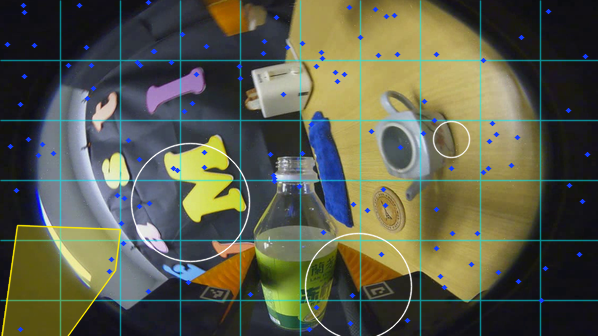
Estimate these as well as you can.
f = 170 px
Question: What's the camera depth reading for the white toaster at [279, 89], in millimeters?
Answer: 392

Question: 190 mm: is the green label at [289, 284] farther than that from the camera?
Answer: No.

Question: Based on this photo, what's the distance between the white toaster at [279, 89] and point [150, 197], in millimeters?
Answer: 754

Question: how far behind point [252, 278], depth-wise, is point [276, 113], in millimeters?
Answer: 430

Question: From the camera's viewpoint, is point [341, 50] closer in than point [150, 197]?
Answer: Yes.

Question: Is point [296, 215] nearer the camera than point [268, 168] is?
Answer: Yes.

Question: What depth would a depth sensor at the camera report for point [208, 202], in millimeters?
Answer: 584

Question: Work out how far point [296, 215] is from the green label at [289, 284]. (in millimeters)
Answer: 57

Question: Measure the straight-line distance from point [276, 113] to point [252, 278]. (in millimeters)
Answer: 520

